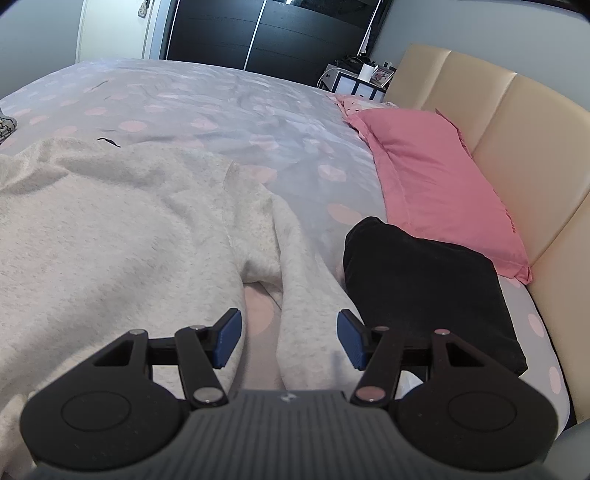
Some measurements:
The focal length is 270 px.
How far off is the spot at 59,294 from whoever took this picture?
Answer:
around 22 centimetres
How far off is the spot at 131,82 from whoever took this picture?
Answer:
around 78 centimetres
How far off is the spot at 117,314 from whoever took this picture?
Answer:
around 23 centimetres
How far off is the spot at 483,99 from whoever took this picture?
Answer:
around 73 centimetres
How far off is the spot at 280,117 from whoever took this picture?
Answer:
around 79 centimetres
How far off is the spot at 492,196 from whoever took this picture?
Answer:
around 57 centimetres
